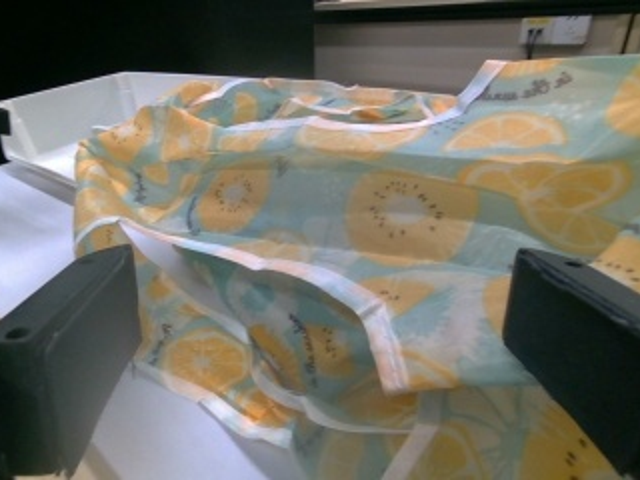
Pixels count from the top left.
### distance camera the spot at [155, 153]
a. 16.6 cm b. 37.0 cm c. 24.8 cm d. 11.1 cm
c

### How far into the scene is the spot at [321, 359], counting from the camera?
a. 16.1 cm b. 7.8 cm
a

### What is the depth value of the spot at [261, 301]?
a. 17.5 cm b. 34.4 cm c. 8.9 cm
a

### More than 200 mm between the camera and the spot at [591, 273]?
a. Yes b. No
b

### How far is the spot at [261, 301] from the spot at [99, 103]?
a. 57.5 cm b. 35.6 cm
a

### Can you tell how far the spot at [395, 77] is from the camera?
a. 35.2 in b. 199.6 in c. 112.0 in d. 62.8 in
d

